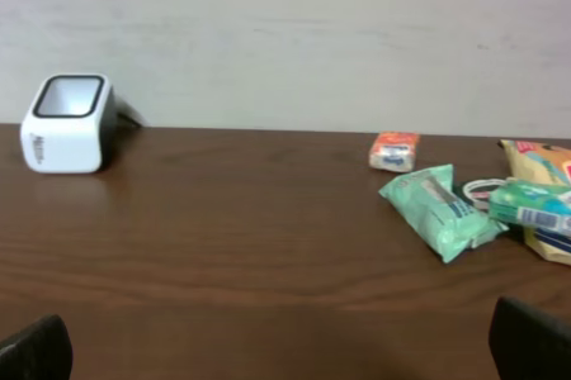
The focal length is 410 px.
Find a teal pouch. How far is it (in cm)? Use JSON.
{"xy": [456, 228], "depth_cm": 36.3}
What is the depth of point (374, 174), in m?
0.51
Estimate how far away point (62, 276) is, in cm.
34.2
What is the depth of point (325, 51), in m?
0.56
